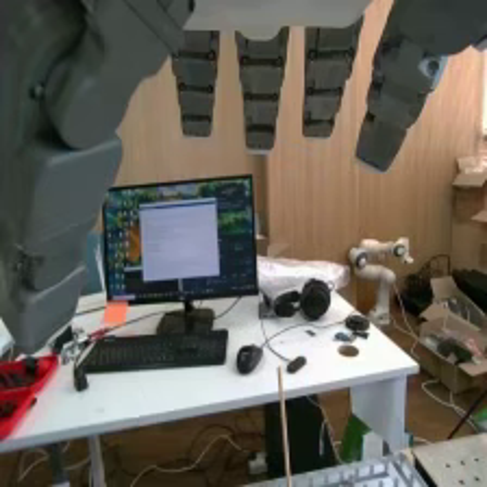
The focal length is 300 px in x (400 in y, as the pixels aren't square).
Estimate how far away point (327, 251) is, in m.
2.747
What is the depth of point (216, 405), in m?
0.724
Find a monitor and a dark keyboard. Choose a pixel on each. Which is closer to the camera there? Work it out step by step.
Monitor: pixel (185, 242), depth ≈ 105.1 cm
Dark keyboard: pixel (109, 353), depth ≈ 92.8 cm
Compare the depths: 92.8 < 105.1
Answer: dark keyboard
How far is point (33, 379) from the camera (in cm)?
83.1
